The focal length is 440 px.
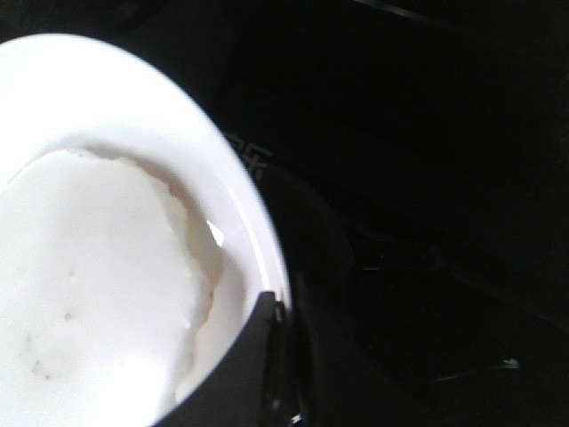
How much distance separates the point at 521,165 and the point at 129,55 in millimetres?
153

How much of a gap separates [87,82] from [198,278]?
0.235ft

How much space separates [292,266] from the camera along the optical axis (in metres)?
0.19

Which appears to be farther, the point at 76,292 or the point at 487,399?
the point at 487,399

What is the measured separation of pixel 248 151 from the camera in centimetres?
20.4

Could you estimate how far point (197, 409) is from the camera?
2.56 inches

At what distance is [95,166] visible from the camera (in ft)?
0.48

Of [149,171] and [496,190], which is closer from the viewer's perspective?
[149,171]

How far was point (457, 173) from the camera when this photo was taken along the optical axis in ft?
0.60

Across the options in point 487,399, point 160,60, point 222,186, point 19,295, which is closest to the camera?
point 222,186

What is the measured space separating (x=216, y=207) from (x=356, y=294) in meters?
0.08

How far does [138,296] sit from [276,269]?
0.05 metres

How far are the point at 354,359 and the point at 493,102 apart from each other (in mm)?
148

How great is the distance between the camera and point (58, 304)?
145 mm

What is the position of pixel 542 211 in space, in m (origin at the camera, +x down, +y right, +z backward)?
(0.003, 0.103, -0.175)

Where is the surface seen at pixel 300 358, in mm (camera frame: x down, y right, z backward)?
(32, 4, -92)

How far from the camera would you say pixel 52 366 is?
0.473ft

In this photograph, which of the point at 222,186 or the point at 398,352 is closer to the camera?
the point at 222,186

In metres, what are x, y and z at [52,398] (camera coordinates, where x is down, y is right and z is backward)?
(0.063, -0.074, -0.143)

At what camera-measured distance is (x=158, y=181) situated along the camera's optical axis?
14.1 cm

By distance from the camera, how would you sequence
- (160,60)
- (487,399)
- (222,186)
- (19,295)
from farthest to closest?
(160,60), (487,399), (19,295), (222,186)

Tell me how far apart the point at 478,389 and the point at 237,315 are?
106 millimetres

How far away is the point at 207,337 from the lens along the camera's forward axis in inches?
5.29
